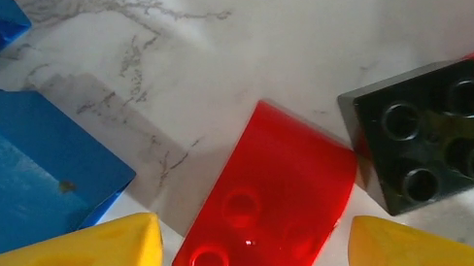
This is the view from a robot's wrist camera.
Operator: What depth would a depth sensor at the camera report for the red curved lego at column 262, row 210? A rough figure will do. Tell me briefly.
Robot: The depth is 0.09 m.
